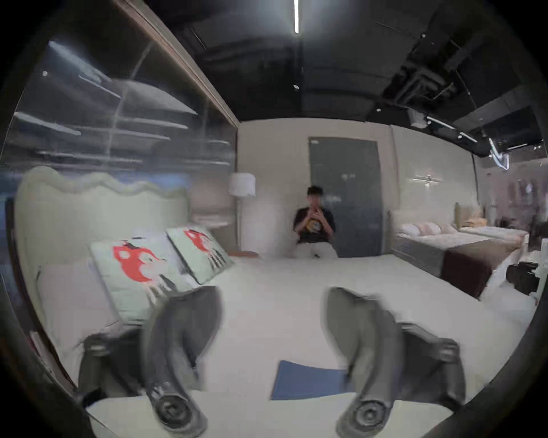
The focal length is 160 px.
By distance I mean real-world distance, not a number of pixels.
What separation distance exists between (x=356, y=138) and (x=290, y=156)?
1388 millimetres

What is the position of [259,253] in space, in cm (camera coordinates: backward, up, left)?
(-299.2, -65.9, 27.9)

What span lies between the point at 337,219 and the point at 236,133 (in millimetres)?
2622

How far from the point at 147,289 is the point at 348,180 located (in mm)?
3149

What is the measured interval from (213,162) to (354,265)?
6.996 feet

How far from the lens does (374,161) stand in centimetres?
268.5

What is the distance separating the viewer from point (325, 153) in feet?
9.240

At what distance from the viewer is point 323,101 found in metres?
2.252

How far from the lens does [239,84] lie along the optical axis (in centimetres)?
277.2

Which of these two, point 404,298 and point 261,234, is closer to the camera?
point 404,298

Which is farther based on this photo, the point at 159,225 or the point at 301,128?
the point at 301,128

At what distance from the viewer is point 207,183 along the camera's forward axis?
196.8 centimetres

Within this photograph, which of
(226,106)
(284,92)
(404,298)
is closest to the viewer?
(404,298)

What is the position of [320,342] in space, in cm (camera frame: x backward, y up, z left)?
(-41.0, -40.0, -14.8)

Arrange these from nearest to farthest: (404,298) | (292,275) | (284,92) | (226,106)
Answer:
(404,298)
(292,275)
(226,106)
(284,92)

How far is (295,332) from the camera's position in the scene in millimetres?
473

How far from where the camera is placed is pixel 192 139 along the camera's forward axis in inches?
61.69

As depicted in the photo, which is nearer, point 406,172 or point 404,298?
point 404,298

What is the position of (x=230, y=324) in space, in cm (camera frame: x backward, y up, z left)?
(-51.1, -39.8, 16.5)

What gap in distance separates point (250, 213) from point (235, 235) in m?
0.498

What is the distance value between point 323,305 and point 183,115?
2.041 m

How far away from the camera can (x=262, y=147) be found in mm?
2954

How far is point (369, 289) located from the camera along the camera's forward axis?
2.350ft
